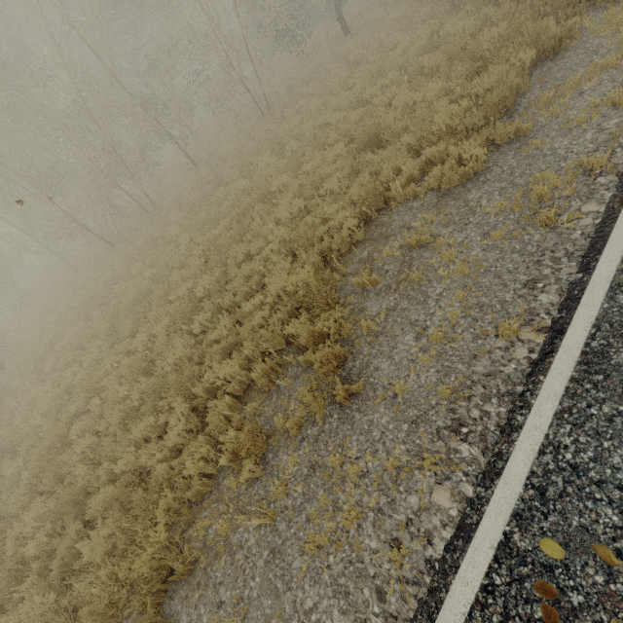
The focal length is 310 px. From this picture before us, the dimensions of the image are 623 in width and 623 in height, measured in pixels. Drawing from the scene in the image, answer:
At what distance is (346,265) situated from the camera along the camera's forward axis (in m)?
6.16

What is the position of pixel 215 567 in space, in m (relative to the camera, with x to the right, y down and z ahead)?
(-1.20, 3.20, 3.91)

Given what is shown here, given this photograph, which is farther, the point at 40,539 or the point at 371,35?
the point at 371,35

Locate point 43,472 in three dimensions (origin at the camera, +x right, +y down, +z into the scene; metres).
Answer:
(-6.24, 3.75, 7.25)

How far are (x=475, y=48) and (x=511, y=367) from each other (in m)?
7.89

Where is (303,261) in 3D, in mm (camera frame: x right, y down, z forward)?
(-182, -1100, 6836)

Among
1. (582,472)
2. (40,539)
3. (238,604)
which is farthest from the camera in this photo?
(40,539)

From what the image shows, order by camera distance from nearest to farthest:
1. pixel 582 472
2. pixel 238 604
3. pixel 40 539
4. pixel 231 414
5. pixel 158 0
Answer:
pixel 582 472
pixel 238 604
pixel 231 414
pixel 40 539
pixel 158 0

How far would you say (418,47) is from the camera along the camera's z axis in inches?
416

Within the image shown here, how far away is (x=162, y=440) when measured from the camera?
6.22 metres

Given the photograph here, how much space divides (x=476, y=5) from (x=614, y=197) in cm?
997

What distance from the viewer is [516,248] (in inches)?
167

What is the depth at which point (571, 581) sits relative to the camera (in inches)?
87.5

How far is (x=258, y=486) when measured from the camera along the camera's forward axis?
4.24 meters

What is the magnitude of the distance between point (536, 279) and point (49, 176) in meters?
21.0

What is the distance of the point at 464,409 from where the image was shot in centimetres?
342

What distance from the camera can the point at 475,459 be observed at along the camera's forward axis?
308 cm

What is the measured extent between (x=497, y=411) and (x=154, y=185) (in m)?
25.6

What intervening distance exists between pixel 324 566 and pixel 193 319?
6075 mm

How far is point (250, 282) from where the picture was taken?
729cm

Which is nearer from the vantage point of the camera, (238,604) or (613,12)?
(238,604)

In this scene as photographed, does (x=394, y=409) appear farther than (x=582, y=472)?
Yes

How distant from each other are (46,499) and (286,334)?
6753mm
